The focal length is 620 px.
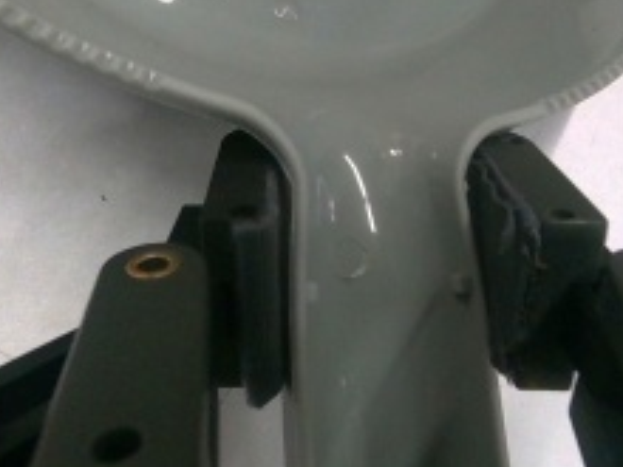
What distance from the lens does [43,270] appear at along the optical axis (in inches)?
3.93

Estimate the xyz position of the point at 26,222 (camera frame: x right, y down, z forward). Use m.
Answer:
(-0.046, -0.002, 0.100)

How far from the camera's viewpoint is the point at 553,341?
0.264 ft

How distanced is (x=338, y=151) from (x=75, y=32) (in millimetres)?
39

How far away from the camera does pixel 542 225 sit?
0.243 ft

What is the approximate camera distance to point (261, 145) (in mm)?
90

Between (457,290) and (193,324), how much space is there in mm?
38

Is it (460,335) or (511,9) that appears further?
(511,9)

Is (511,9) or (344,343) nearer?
(344,343)

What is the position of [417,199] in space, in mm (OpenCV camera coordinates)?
(16, -5, 90)

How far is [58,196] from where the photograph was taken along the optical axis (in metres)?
0.10

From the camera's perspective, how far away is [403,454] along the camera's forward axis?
77mm

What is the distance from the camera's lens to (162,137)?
0.357ft

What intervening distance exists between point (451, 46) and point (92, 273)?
7.7cm

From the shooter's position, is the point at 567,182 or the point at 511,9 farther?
the point at 511,9

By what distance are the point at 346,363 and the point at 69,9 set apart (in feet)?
0.21

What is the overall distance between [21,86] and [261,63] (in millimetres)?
40

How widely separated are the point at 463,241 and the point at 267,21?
0.172 feet

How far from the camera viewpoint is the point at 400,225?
0.09 meters

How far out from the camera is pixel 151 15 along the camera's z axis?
0.333 feet

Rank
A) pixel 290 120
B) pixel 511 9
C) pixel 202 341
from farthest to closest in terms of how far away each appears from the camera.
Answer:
pixel 511 9
pixel 290 120
pixel 202 341

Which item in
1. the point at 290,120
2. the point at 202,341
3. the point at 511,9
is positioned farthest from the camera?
the point at 511,9

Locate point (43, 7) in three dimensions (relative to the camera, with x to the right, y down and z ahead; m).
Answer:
(-0.035, -0.030, 0.081)
